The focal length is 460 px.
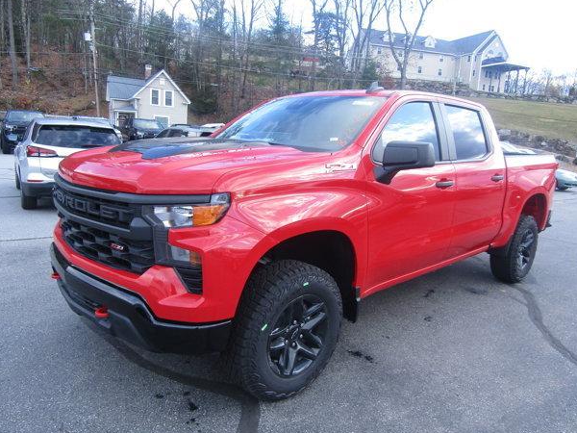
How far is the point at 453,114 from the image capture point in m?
4.12

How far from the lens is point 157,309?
229 centimetres

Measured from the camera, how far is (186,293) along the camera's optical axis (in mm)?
2281

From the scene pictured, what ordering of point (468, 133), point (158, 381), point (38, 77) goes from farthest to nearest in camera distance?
1. point (38, 77)
2. point (468, 133)
3. point (158, 381)

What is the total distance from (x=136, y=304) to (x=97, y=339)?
1389mm

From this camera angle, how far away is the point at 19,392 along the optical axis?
2767 millimetres

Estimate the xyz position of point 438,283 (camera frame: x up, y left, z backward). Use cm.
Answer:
(-76, -170, -525)

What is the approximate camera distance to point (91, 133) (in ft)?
27.2

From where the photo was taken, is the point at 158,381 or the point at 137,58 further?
the point at 137,58

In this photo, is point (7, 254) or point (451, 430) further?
point (7, 254)

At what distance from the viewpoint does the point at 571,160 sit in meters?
34.6

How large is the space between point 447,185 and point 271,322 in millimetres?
1940

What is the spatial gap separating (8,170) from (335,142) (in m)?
13.5

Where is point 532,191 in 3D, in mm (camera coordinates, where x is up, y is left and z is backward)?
(271, -2598, -4948)

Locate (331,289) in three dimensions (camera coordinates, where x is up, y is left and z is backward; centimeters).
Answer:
(-45, -26, -284)

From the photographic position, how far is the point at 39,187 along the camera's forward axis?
7.71 metres

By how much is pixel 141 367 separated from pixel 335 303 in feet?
4.51

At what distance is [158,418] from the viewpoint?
2.59m

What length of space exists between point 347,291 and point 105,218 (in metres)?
1.61

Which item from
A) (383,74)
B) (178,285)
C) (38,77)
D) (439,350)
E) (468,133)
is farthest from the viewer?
(383,74)

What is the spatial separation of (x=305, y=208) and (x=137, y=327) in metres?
1.09

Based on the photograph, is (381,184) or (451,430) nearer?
(451,430)

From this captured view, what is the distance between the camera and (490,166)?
429cm
